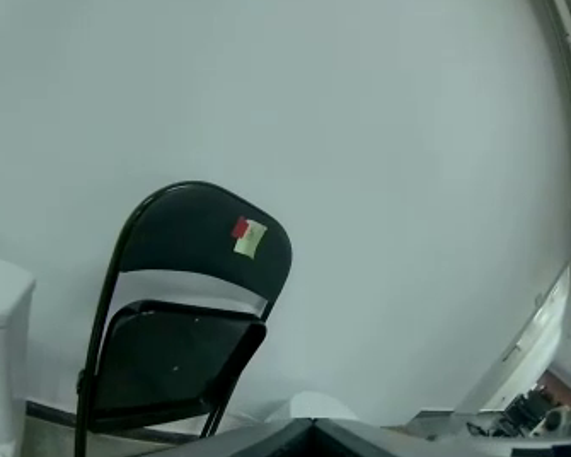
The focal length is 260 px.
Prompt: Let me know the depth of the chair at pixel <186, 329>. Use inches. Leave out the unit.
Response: 21.4

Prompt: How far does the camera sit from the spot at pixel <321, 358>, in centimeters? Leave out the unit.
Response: 91.0

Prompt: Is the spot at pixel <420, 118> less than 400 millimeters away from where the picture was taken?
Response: Nope

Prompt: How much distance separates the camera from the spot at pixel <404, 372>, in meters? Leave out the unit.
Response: 1.184

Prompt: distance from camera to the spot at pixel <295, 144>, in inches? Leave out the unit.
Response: 26.0

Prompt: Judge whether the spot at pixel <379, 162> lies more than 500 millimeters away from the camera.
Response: Yep

